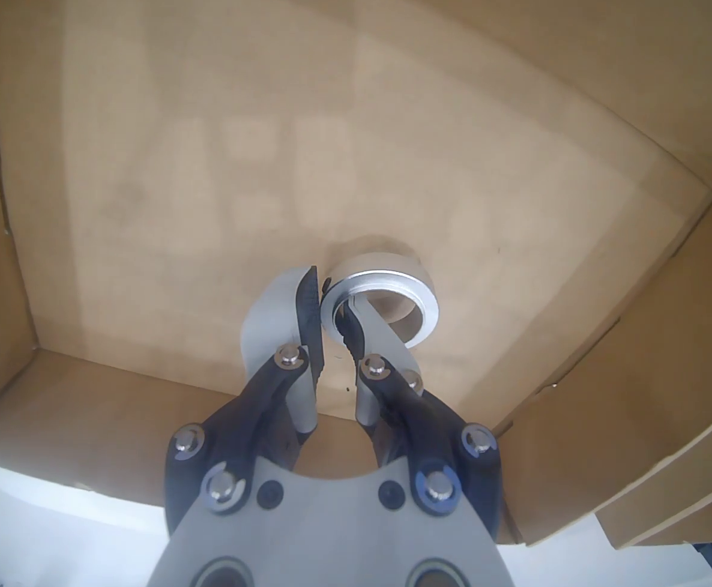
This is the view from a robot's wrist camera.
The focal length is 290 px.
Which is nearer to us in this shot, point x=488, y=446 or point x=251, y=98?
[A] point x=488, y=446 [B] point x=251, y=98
[A]
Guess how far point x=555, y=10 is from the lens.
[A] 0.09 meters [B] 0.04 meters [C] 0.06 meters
[A]
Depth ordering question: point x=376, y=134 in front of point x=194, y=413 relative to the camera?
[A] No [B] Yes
[B]
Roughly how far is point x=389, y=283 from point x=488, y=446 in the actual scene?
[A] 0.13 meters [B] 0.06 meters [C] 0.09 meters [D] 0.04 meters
[B]
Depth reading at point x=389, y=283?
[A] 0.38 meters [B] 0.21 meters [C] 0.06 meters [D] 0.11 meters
[D]
